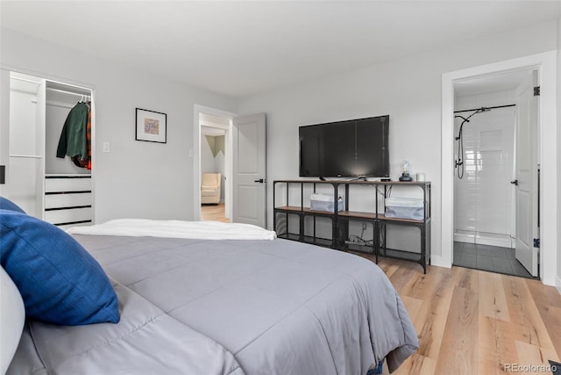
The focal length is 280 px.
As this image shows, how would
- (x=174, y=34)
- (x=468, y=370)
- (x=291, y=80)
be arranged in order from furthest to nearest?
(x=291, y=80), (x=174, y=34), (x=468, y=370)

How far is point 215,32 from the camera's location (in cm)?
266

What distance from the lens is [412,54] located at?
3.16m

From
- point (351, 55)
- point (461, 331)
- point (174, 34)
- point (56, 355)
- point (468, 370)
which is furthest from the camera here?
point (351, 55)

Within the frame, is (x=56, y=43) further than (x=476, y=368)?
Yes

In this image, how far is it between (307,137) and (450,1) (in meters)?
2.11

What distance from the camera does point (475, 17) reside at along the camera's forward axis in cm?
242

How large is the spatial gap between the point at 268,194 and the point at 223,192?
482 cm

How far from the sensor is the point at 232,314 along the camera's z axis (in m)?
0.79

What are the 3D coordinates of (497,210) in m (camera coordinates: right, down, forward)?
(3.12, 0.33, 3.98)

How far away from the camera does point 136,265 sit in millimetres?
1184

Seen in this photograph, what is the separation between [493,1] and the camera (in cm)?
221

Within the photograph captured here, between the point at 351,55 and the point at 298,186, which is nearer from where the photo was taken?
the point at 351,55

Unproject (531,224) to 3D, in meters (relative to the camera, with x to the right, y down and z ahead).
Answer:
(2.46, 0.36, 2.71)

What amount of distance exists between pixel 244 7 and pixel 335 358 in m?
2.48

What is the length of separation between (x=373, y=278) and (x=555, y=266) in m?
2.43

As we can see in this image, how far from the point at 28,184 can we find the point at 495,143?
620cm

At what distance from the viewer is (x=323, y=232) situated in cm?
394

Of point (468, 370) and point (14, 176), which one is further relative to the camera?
point (14, 176)

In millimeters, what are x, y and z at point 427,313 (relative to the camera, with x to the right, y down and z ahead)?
(1054, 900, 1992)

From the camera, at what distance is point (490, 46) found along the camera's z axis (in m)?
2.76

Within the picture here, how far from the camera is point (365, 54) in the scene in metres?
3.16

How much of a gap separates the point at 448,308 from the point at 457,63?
245cm
